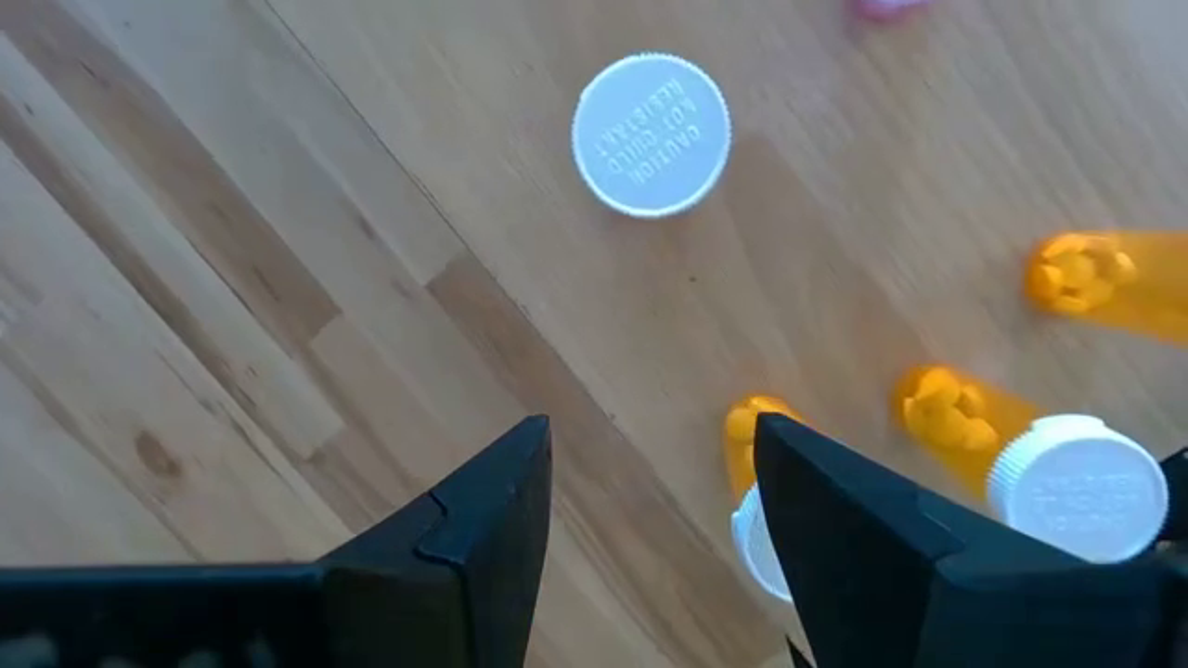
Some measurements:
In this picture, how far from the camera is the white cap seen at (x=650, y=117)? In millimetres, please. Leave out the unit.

98

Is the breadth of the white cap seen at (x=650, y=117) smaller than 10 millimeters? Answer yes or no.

no

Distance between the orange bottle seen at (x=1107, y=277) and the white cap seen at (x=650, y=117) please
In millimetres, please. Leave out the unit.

127

